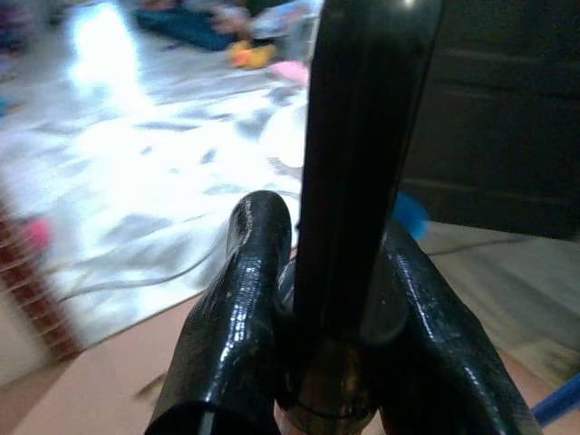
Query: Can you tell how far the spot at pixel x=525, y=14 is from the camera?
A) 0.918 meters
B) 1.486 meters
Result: A
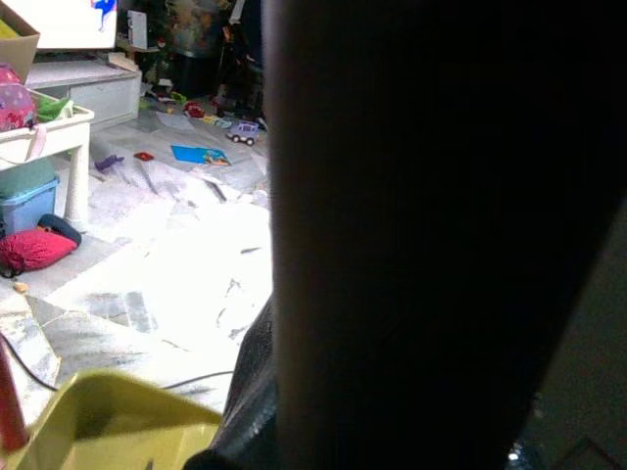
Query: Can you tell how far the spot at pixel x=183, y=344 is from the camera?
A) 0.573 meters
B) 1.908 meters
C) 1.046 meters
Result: C
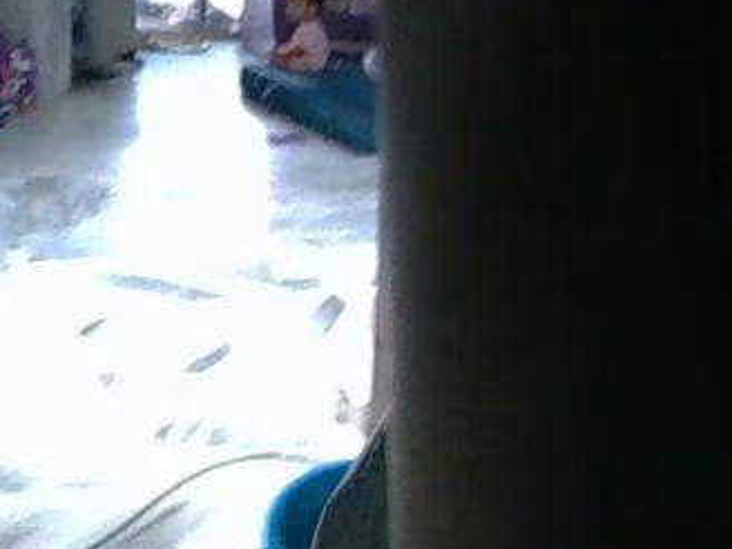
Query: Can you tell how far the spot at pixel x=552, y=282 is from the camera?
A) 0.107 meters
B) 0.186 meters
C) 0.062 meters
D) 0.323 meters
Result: C
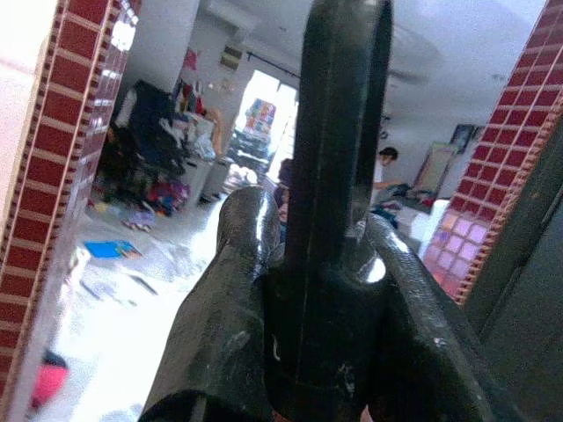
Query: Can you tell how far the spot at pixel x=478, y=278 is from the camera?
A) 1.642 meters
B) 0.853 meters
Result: B
